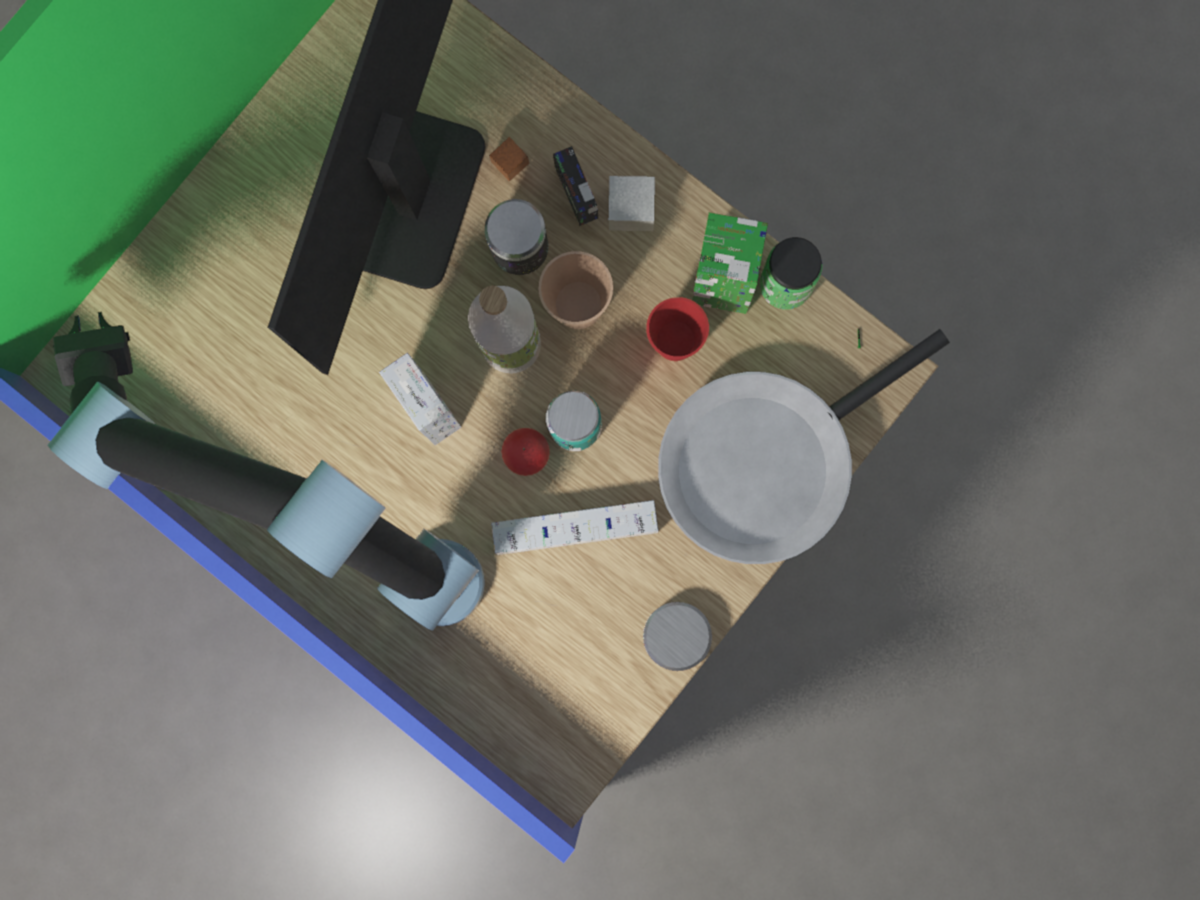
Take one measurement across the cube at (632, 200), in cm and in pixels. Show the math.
Real span ≈ 6.6 cm
Opposite edges: (632, 177), (632, 230)
Apparent span = 230 - 177 = 53 px
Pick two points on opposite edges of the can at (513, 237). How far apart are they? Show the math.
Real span ≈ 7.2 cm
Opposite edges: (488, 244), (545, 230)
Apparent span = sqrt((545 - 488)^2 + (244 - 230)^2) = 59 px
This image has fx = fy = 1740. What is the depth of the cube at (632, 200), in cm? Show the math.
Depth = focal length * real span / apparent span = 1740 * 6.6 / 53 = 216.7 cm
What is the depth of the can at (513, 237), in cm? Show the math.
Depth = focal length * real span / apparent span = 1740 * 7.2 / 59 = 212.3 cm
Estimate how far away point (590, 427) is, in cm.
210.7
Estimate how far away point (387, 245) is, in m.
2.229
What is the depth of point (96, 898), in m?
2.821
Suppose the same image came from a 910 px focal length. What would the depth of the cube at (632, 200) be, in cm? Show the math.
Depth = focal length * real span / apparent span = 910 * 6.6 / 53 = 113.3 cm
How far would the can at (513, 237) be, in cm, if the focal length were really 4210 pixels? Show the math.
Depth = focal length * real span / apparent span = 4210 * 7.2 / 59 = 513.8 cm
